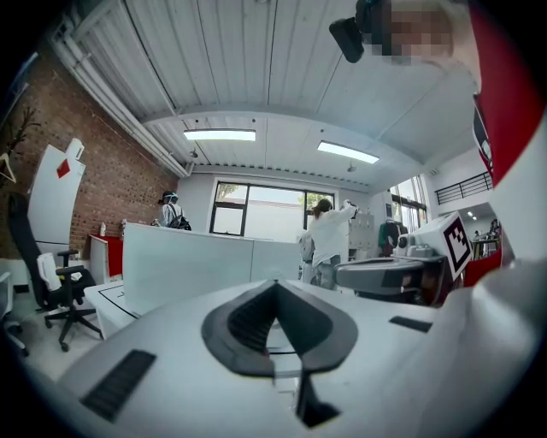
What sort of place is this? It looks like an open workshop or office space with a brick wall and a high white ceiling.
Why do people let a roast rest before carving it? Resting helps the meat hold on to its juices, so less runs out when it is cut.
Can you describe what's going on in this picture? This is a wide, fisheye view of a bright indoor workspace with a white ribbed ceiling, a brick wall on the left and windows at the back. A few people are around the room, including one in a white top near the middle and one behind a white partition. A dark gripper-like part sits at the bottom of the view, and a black office chair stands on the left.
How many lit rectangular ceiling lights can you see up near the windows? Two
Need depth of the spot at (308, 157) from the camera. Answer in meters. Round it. 2.7 metres
